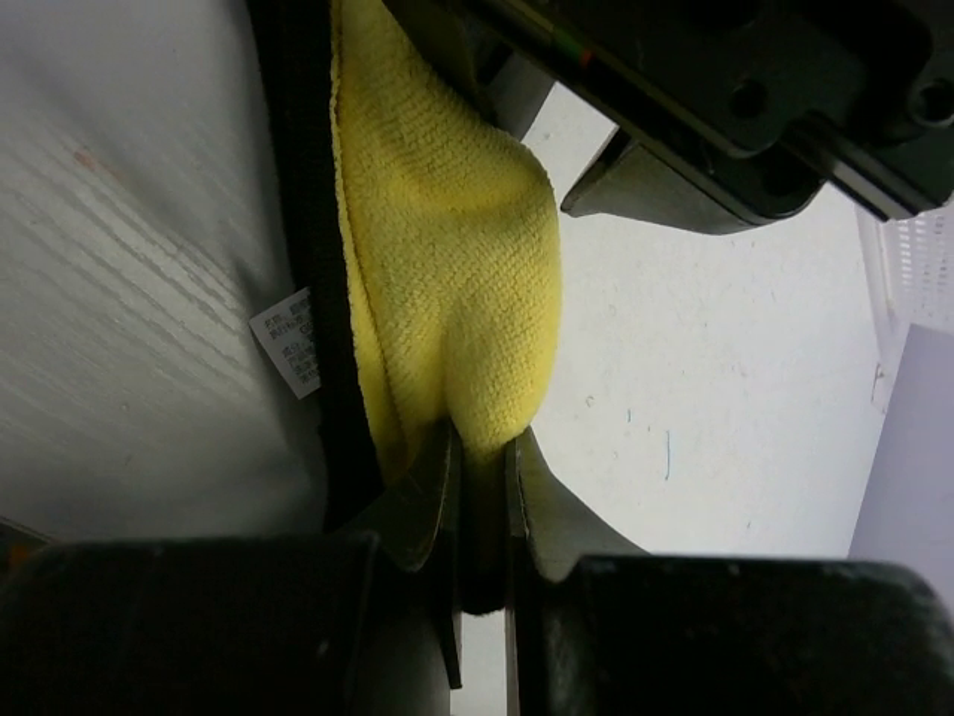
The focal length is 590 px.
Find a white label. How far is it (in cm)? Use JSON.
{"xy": [283, 327], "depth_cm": 12.8}
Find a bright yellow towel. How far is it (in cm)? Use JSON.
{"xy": [449, 209], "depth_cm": 12.3}
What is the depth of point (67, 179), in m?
0.098
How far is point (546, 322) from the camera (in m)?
0.132
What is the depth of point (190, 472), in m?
0.118
